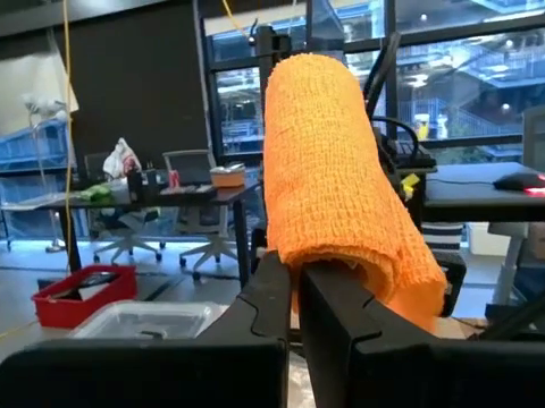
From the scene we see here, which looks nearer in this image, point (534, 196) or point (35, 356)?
point (35, 356)

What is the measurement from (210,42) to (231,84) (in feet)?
1.373

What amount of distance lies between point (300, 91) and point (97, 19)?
13.216 feet

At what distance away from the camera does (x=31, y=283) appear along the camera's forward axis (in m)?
3.021

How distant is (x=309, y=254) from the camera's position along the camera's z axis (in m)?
0.094

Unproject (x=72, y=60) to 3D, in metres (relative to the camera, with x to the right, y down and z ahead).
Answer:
(-1.972, -1.412, 3.502)

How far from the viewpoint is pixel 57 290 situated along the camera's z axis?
93.75 inches

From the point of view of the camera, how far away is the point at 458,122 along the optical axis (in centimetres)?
342.3

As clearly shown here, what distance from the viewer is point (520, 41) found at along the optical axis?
125.60 inches

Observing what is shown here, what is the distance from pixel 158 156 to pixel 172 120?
0.378 metres

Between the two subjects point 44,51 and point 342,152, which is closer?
point 342,152

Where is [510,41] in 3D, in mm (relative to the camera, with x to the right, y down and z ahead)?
(2016, -1383, 3206)

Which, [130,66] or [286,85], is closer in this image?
[286,85]

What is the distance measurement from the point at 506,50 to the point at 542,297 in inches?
135.82

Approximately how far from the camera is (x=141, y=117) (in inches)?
137.33

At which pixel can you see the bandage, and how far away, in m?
[325,170], 0.108 m

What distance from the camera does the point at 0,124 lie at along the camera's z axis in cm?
374.4

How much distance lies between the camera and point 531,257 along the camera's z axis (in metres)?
1.394
